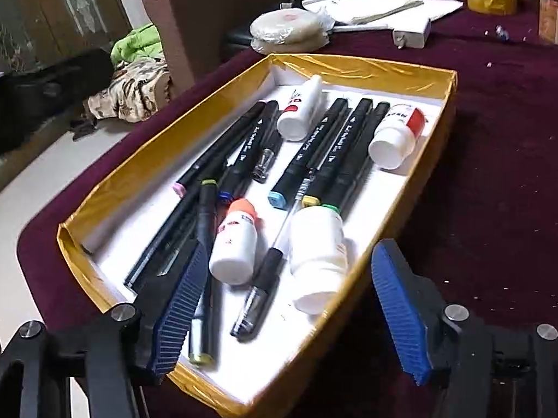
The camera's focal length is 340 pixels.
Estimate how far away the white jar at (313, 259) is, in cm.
19.4
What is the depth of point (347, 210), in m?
0.24
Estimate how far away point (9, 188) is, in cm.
201.3
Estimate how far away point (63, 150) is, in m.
2.21
